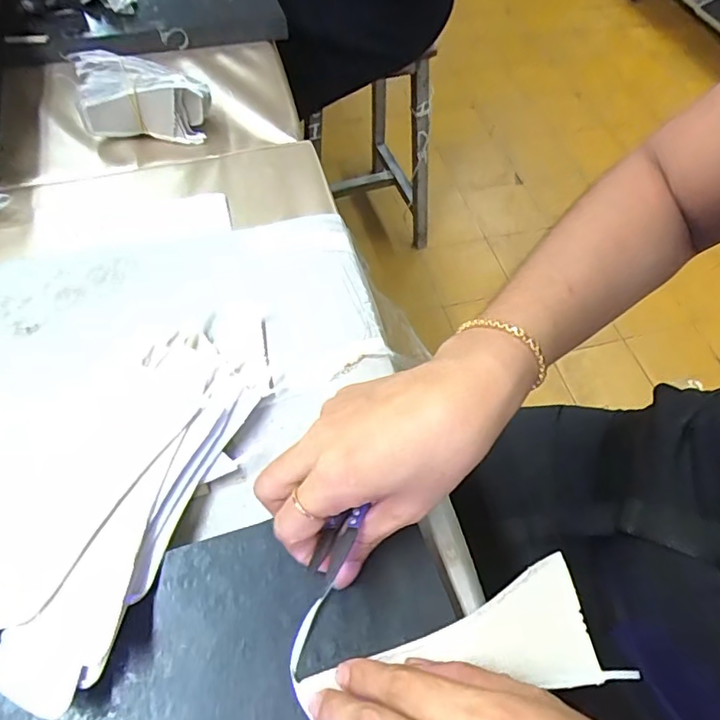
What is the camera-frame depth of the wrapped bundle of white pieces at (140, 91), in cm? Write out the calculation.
Opposite edges: (76, 92), (211, 102)
True size across the view ≈ 12.6 cm
Apparent size = √((211 − 76)² + (102 − 92)²) = 135 px
Focal length ≈ 540 px
Distance from the camera = focal length × true size ÷ apparent size = 540 × 12.6 ÷ 135 = 50.4 cm
